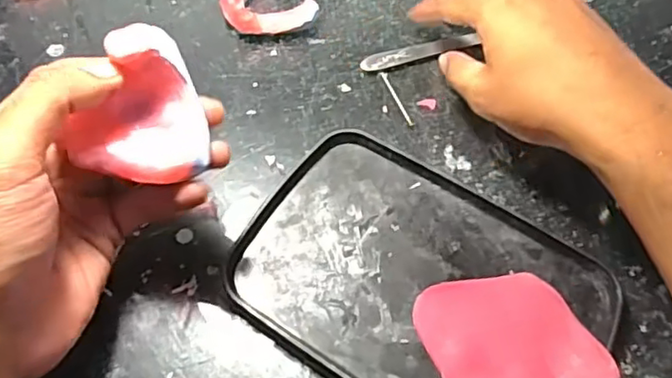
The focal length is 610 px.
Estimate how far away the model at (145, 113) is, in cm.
24.9
